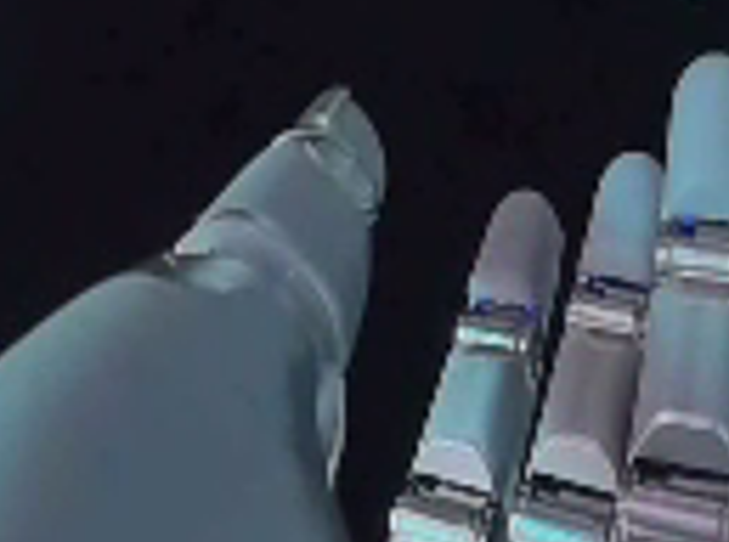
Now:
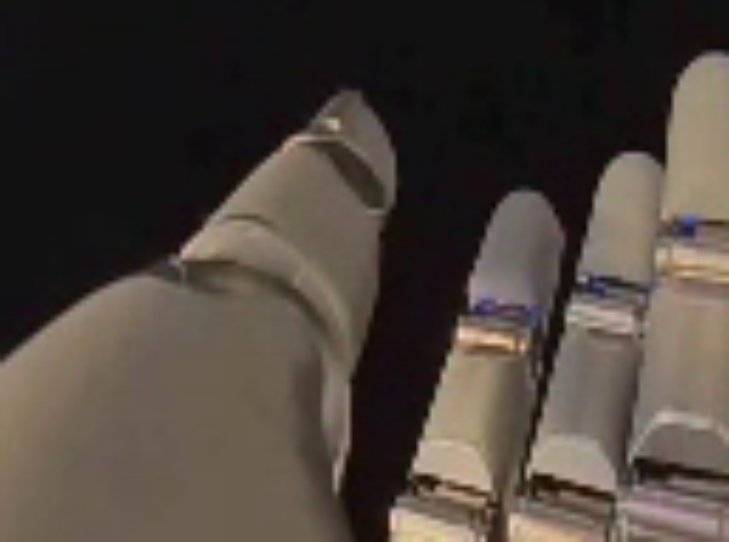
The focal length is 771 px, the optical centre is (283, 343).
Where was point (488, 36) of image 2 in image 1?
[500, 27]
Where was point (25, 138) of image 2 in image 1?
[45, 119]
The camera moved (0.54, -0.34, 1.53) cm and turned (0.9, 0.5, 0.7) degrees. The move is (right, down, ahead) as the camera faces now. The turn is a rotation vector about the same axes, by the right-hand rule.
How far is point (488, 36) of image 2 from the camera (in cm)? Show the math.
Match in image 1: (500, 27)
Lens distortion: too large to triangulate
Estimated depth ≈ 61.5 cm
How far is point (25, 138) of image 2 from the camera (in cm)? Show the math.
Match in image 1: (45, 119)
Lens distortion: too large to triangulate
Estimated depth ≈ 67.1 cm
